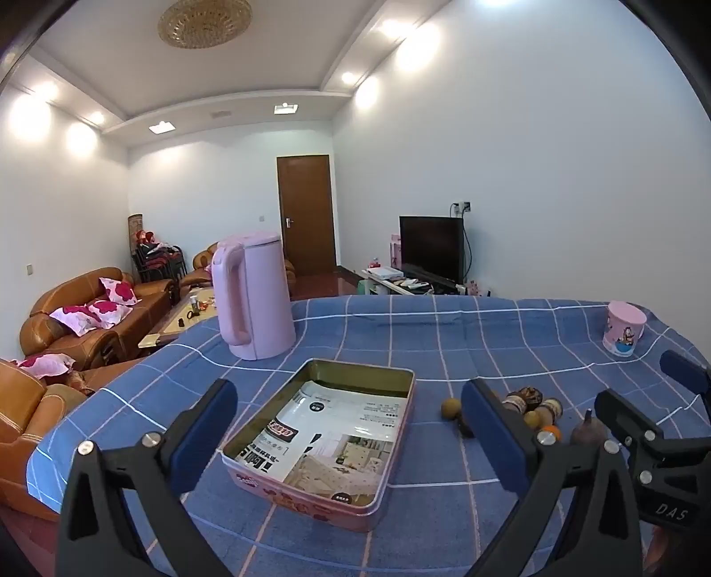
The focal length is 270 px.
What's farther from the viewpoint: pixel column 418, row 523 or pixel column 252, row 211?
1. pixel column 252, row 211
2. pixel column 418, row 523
1. pixel column 252, row 211
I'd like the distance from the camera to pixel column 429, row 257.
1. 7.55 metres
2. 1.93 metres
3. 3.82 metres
2. 1.93 metres
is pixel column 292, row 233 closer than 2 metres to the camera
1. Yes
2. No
2. No
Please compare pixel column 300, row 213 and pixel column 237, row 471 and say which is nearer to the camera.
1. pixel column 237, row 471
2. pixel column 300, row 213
1. pixel column 237, row 471
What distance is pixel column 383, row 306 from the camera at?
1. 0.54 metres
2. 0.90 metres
1. 0.54 metres
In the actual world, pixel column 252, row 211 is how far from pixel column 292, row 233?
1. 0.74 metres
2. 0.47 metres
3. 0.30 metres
1. 0.74 metres
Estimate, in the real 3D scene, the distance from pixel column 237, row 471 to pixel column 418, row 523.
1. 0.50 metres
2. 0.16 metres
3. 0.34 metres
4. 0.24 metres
2. 0.16 metres
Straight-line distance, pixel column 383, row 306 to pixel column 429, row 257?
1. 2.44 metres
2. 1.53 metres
2. 1.53 metres
